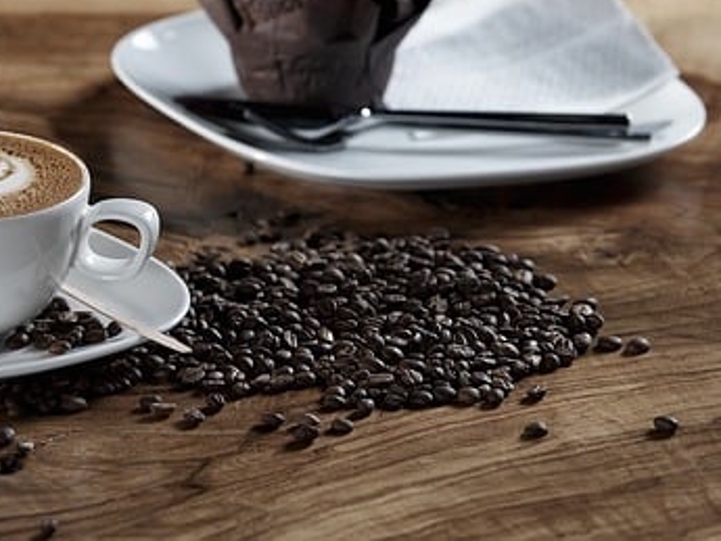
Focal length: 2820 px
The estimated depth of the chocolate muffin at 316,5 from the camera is 1164 mm.
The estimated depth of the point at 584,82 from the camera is 1212 mm.
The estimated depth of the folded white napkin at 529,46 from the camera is 1251 mm.
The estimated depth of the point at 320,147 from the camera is 1140 mm.
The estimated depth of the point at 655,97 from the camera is 1201 mm.
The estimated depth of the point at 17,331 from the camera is 936 mm.
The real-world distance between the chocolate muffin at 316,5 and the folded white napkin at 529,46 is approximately 136 mm.
